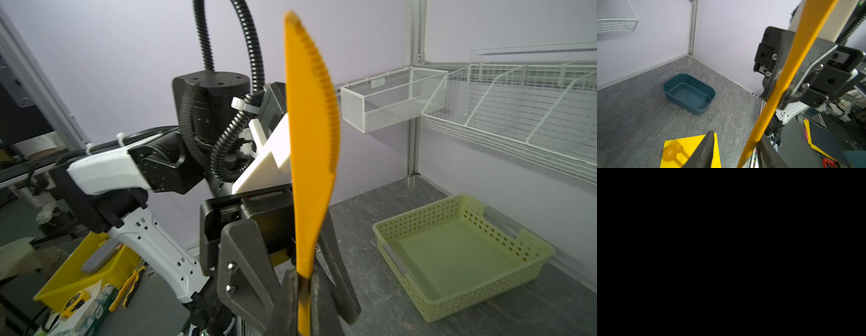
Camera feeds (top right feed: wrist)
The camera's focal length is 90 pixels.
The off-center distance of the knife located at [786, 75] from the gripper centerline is 0.03m right.
